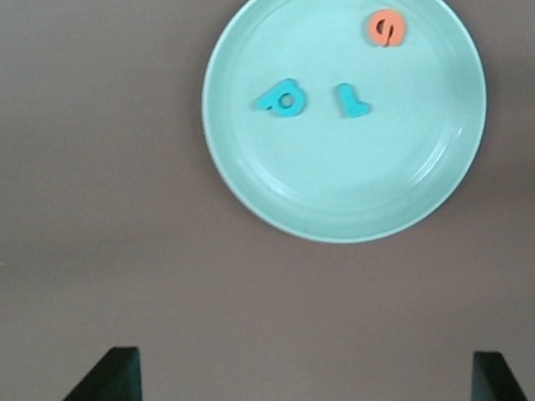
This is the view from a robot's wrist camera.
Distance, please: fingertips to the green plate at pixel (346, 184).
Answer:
271 mm
